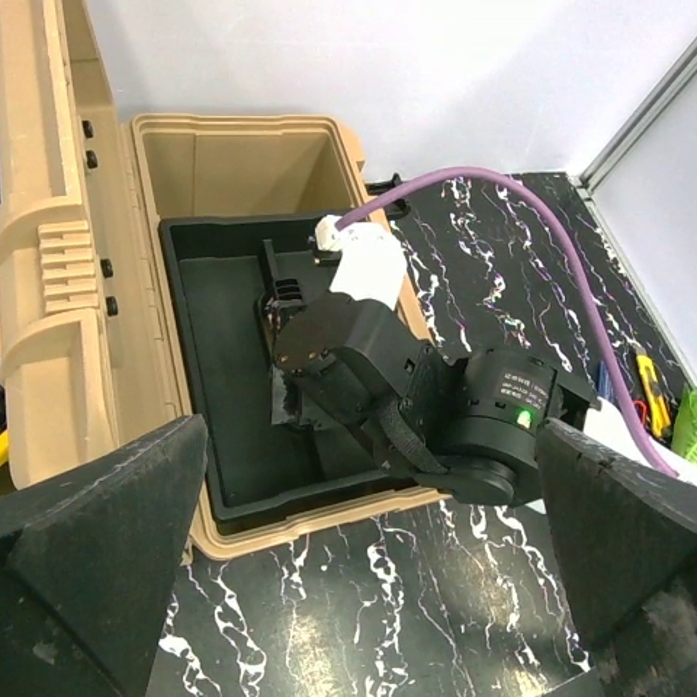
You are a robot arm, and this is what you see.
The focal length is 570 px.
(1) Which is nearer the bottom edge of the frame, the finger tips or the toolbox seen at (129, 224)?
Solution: the finger tips
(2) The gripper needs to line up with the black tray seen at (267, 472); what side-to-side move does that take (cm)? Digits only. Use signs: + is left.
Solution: 9.3
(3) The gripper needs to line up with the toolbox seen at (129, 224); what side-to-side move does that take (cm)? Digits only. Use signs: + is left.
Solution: 21.4
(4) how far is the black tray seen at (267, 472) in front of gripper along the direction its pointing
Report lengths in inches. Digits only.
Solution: 6.3
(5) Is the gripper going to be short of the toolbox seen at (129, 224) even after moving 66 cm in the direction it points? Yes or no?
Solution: no
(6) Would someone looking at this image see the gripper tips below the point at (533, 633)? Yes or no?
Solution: no
